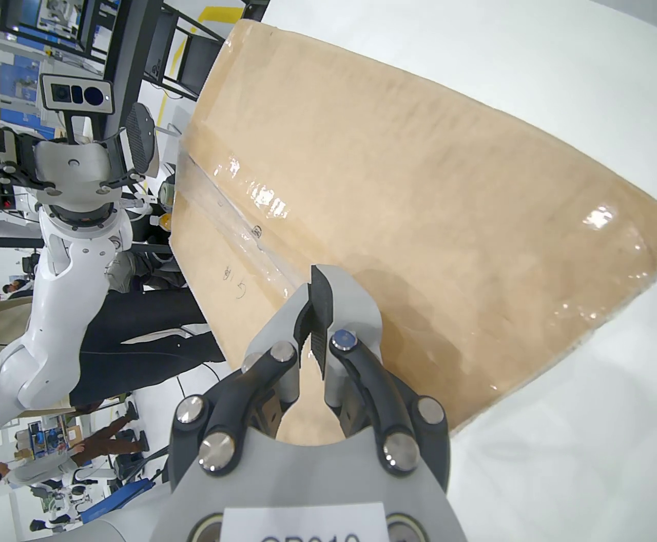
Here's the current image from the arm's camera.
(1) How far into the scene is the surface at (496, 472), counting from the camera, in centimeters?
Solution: Around 23.1 centimeters
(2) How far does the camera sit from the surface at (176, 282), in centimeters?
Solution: Around 157.0 centimeters
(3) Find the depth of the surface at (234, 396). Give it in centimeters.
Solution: Around 6.6 centimeters
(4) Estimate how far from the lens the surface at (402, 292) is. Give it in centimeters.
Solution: Around 11.6 centimeters
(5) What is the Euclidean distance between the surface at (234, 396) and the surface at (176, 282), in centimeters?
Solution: Around 175.6 centimeters
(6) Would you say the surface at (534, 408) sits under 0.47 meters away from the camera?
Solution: Yes
